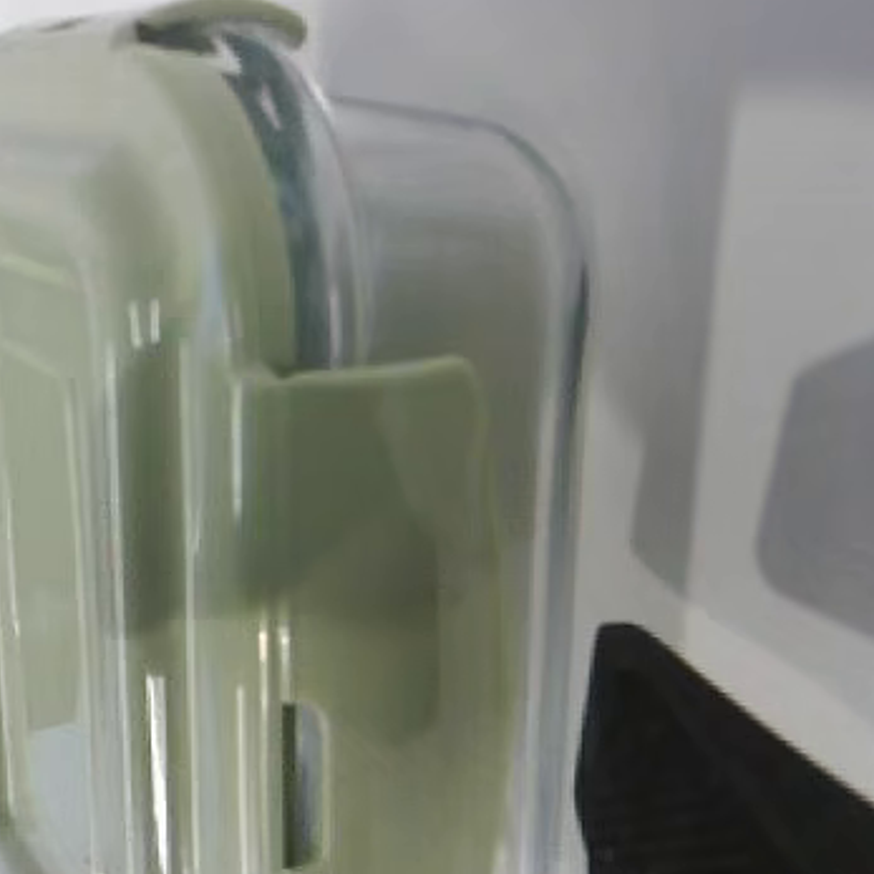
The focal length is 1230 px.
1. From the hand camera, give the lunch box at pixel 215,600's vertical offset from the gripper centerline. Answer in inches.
up: 0.5
